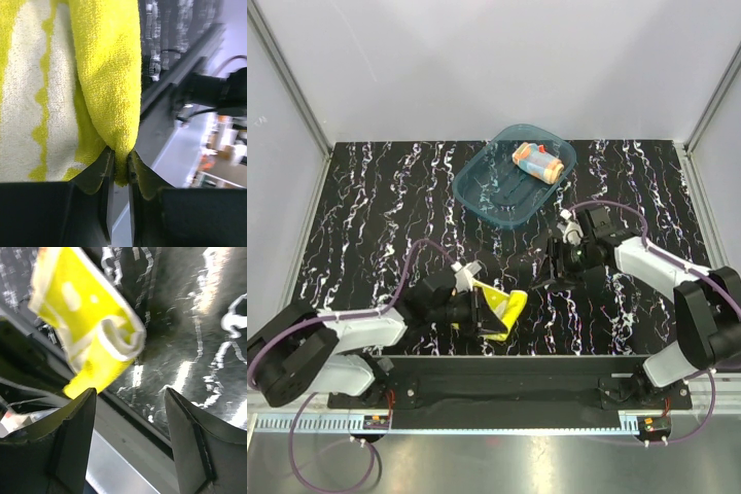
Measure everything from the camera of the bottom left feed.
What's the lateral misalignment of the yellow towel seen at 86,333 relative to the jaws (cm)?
Should be 5.6 cm to the left.
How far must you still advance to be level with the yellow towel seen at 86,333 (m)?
The yellow towel seen at 86,333 is 0.125 m ahead.
